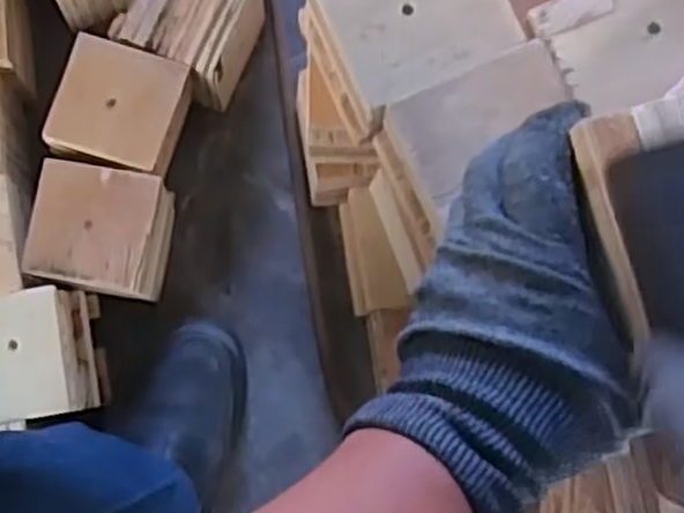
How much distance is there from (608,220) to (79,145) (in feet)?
1.365

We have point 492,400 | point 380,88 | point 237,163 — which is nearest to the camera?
point 492,400

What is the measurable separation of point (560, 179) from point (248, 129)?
1.350 feet

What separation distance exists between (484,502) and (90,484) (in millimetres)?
232

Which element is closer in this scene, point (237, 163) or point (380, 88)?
point (380, 88)

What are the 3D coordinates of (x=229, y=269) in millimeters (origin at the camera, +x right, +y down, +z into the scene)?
(-96, 11, 707)

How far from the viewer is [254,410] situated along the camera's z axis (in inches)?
27.17

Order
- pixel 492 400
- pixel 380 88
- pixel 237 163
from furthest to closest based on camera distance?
pixel 237 163 > pixel 380 88 > pixel 492 400

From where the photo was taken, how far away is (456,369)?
1.128ft

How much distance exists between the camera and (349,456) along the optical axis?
322mm

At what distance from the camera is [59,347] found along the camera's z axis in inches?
23.47

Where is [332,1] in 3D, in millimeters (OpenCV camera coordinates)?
(-7, -137, 459)

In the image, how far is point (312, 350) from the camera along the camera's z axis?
0.706 meters

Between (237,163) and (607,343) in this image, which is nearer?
(607,343)

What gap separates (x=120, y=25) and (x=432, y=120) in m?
0.317

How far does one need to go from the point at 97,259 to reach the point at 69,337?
6.4 cm

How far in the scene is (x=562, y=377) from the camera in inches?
13.17

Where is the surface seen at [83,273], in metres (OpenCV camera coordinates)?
(-0.193, 0.012, 0.611)

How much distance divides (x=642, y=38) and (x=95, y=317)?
44.0 centimetres

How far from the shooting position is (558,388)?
1.100 ft

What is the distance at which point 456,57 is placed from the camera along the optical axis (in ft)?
1.512

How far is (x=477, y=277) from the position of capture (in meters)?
0.355
